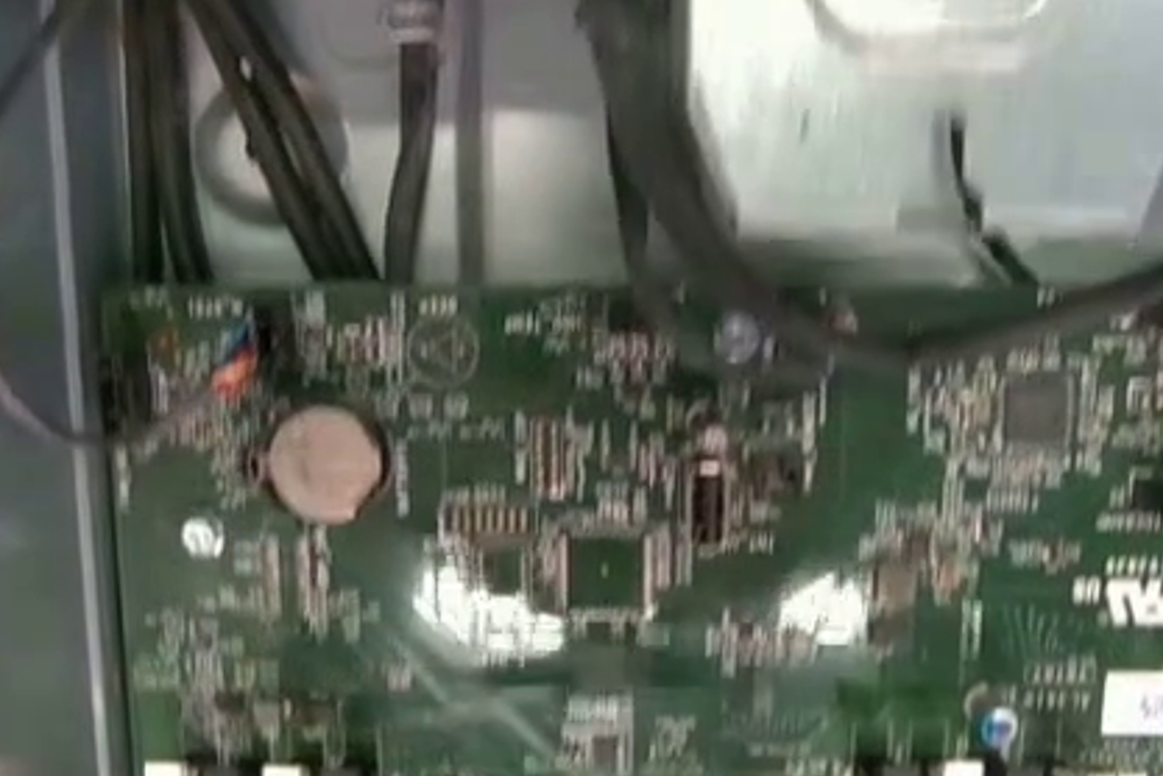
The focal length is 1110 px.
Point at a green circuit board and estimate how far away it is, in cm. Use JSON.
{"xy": [606, 565], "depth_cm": 19.7}
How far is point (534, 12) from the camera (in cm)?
19.5
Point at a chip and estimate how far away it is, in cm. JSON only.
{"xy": [1038, 400], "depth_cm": 18.9}
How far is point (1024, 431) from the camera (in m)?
0.190
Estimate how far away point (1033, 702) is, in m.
0.198
